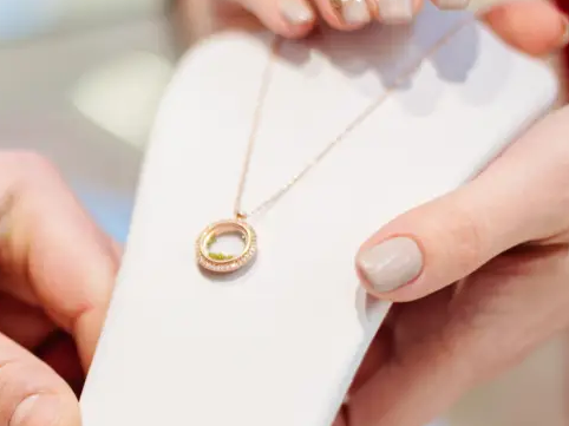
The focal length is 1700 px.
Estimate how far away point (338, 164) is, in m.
0.467
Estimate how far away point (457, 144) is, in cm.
46.5
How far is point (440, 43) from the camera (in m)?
0.497
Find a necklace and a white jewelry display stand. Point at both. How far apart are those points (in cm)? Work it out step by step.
Necklace: pixel (242, 215), depth ≈ 46.1 cm
White jewelry display stand: pixel (299, 305), depth ≈ 43.9 cm
Difference across the image ≈ 2.6 cm
Depth difference = 46.1 - 43.9 = 2.2 cm
Straight-line distance = sqrt(difference across the image^2 + depth difference^2) = sqrt(2.6^2 + 2.2^2) = 3.4 cm
